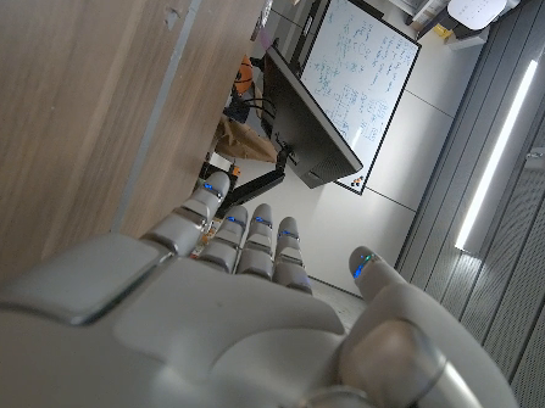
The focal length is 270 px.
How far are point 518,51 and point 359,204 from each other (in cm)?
160.7

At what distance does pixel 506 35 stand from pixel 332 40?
149.9 centimetres

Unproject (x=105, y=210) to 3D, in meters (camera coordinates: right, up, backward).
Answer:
(-0.145, -0.005, -0.263)

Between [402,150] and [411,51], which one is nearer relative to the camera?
[411,51]

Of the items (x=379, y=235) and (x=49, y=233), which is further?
(x=379, y=235)

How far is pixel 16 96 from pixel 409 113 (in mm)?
2649

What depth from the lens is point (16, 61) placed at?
13.9 cm

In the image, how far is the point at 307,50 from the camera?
80.28 inches

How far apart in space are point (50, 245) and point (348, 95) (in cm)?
212.9

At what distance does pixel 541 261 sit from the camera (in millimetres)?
1198

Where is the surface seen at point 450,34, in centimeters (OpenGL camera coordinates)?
(155.5, 136.6, -219.2)

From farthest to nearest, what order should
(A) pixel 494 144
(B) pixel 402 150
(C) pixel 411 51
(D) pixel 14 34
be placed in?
(B) pixel 402 150
(C) pixel 411 51
(A) pixel 494 144
(D) pixel 14 34

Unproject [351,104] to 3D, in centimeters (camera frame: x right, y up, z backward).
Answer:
(62.3, 71.5, -204.3)

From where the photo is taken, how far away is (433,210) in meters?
2.156

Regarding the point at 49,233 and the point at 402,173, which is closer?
the point at 49,233

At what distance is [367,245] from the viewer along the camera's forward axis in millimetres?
2382

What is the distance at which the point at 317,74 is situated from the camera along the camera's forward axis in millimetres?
2024

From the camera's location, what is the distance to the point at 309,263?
2.390 metres

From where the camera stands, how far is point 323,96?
2.037 meters

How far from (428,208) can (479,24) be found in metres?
1.289

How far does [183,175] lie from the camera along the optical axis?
0.452m

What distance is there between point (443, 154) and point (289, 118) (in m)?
2.096

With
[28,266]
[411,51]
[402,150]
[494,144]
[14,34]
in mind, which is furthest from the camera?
[402,150]
